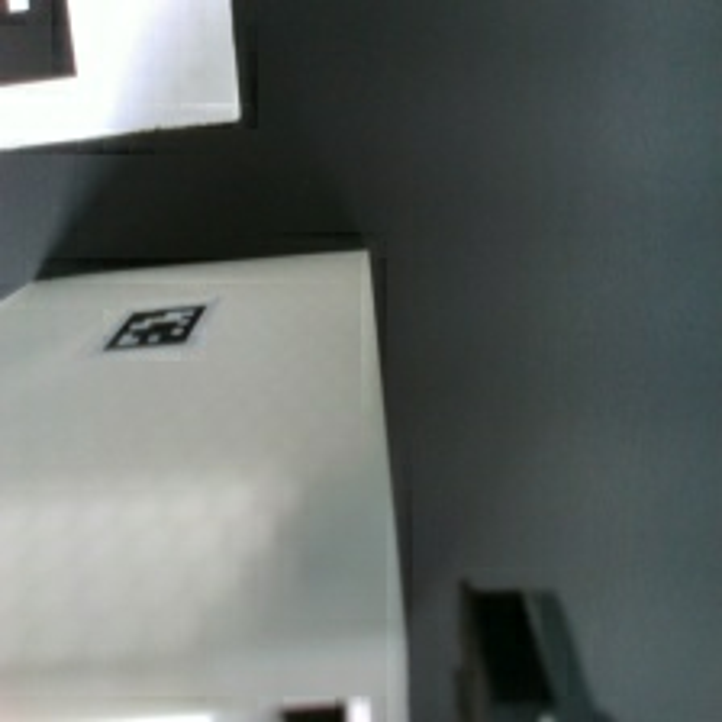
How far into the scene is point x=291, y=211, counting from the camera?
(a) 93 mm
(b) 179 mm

b

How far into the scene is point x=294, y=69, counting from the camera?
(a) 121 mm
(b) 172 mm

b

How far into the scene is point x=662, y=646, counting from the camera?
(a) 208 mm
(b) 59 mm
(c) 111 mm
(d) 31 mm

a

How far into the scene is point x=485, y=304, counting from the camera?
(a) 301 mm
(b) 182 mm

b

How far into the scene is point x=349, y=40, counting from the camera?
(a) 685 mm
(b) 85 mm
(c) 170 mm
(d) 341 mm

c

